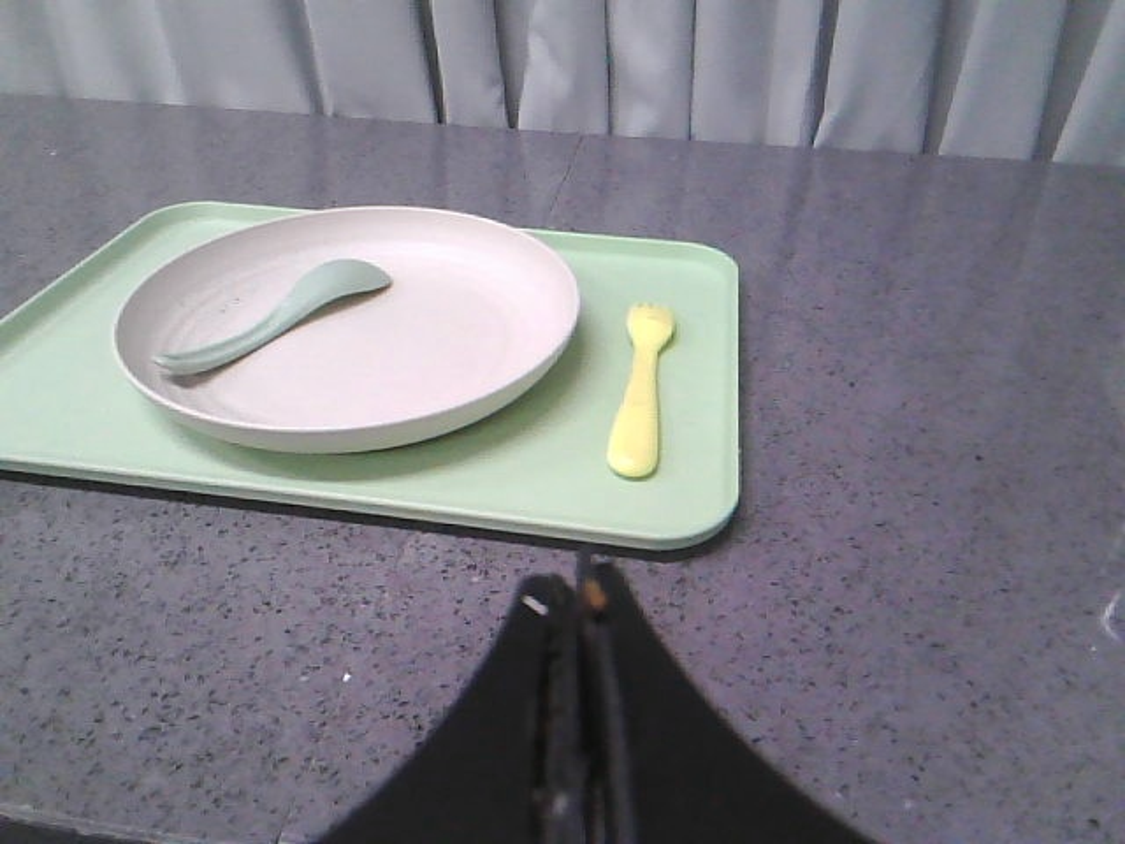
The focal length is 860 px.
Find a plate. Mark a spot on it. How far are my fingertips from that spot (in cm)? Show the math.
Where the fingertips would meet: at (578, 639), depth ≈ 11.7 cm
Plate: at (405, 364), depth ≈ 44.1 cm
Forward = object depth - fingertip depth = 44.1 - 11.7 = 32.4 cm
Right of the fingertips ≈ -8.0 cm
Down from the fingertips ≈ -5.1 cm
Total distance = √(forward² + right² + down²) = √(32.4² + (-8.0)² + (-5.1)²) = 33.8 cm
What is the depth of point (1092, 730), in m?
0.28
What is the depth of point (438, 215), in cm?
52.6
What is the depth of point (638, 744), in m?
0.07
